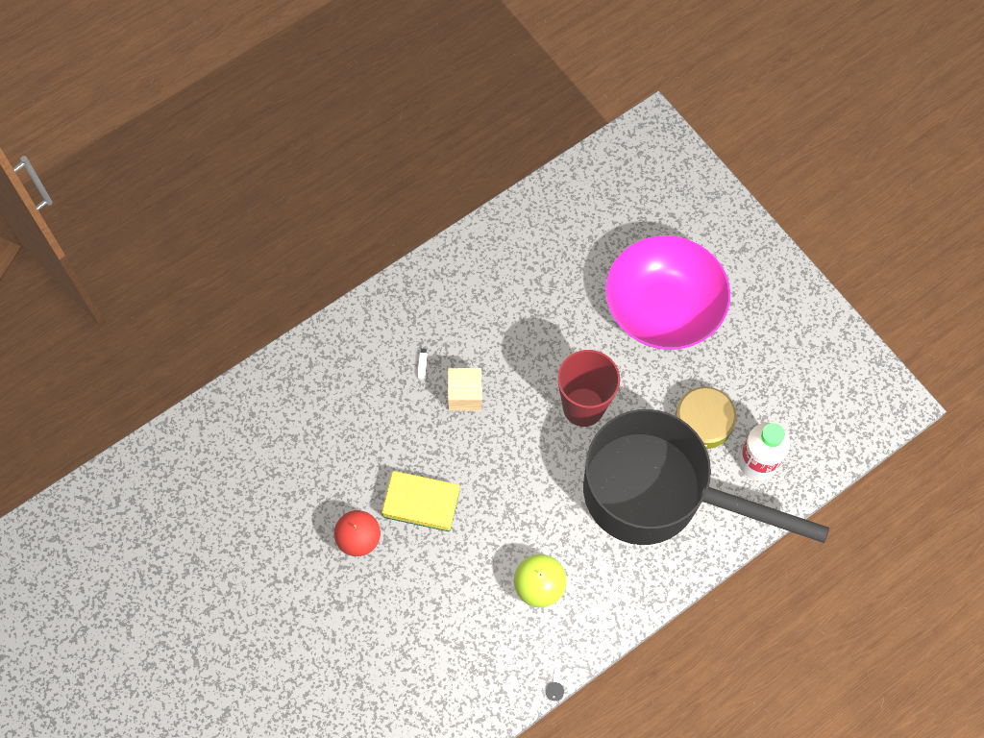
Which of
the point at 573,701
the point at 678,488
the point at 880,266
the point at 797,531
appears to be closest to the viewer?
the point at 797,531

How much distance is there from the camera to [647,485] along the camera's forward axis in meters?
2.079

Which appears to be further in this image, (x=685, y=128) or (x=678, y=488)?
(x=685, y=128)

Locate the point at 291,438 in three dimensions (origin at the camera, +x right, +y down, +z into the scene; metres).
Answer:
(-0.287, 0.100, 2.106)

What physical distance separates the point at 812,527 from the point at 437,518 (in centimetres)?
50.7

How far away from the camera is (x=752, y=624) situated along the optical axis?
9.240ft

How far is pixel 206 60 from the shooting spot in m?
3.270

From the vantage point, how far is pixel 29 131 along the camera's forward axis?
3.201m

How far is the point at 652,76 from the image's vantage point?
128.41 inches

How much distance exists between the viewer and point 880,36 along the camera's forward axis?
330.4 cm

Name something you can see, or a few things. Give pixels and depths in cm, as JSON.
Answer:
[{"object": "can", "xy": [708, 414], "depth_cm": 208.6}, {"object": "block", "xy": [464, 389], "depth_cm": 208.4}]

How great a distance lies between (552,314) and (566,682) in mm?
540

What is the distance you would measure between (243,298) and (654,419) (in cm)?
127.3

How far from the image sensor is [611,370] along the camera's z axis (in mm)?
2042

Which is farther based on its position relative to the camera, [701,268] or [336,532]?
[701,268]

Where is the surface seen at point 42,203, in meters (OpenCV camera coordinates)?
(-0.799, -0.295, 2.617)

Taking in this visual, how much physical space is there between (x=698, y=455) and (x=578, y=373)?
20.4 cm

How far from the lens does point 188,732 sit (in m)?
1.954
